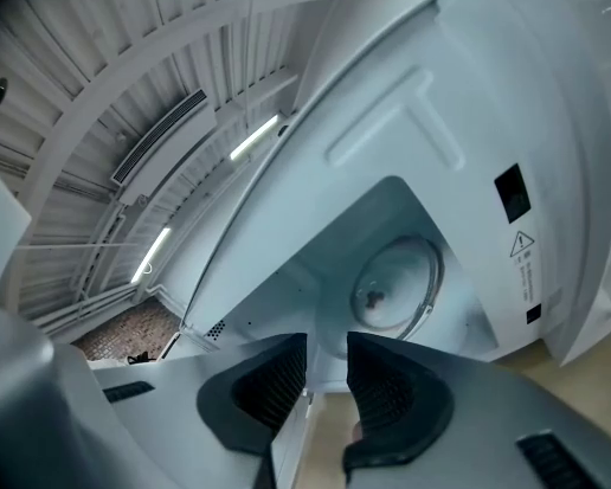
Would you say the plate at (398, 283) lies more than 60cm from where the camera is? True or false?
False.
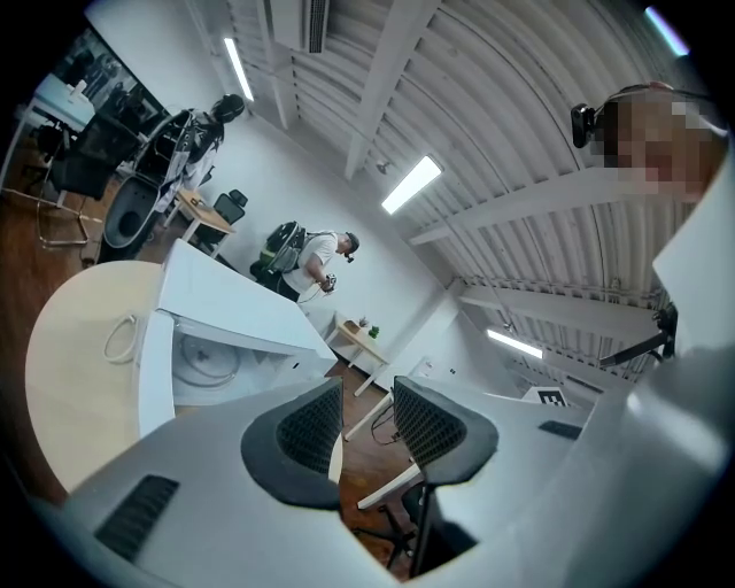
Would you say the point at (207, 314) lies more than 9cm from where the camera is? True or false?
True.
